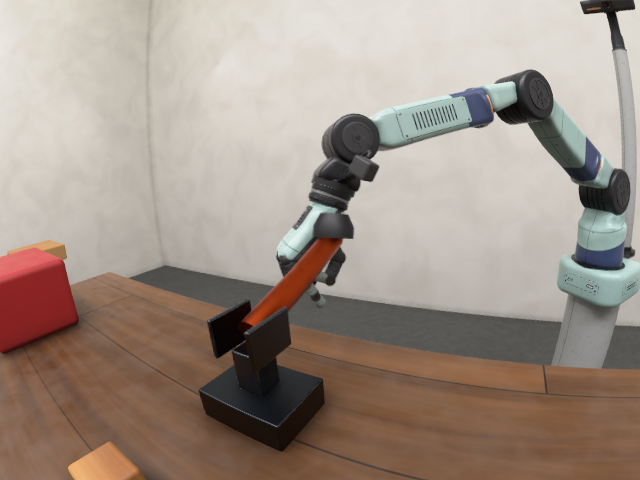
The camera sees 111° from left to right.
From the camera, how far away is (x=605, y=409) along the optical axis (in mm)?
216

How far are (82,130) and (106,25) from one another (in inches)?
50.58

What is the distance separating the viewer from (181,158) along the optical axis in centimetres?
320.1

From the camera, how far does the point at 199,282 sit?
3.108m

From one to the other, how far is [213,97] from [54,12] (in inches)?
84.73

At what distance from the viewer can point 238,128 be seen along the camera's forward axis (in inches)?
107.63

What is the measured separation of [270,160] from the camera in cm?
264.0

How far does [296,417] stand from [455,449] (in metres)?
0.146

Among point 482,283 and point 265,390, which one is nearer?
point 265,390

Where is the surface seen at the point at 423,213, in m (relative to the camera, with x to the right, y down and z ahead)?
(0.693, -0.177, 2.126)

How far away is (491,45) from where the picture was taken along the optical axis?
162.2 centimetres

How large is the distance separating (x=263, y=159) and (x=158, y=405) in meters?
2.536

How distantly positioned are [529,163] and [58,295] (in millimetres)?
2227

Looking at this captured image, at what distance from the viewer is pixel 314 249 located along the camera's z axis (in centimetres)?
37.2

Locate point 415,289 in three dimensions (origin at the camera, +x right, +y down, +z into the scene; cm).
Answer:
(68.4, 35.5, 227.3)

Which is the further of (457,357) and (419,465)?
(457,357)

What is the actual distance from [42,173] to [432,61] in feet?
11.425

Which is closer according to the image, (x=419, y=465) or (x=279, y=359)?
(x=419, y=465)

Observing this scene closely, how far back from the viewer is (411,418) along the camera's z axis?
0.917 feet

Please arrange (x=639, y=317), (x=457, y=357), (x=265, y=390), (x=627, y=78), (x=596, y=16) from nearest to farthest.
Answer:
1. (x=265, y=390)
2. (x=457, y=357)
3. (x=627, y=78)
4. (x=596, y=16)
5. (x=639, y=317)

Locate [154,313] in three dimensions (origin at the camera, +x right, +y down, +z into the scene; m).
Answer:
(-0.307, 0.136, 0.547)

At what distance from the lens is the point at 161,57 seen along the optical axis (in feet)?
10.104

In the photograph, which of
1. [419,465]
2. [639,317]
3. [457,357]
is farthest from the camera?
[639,317]
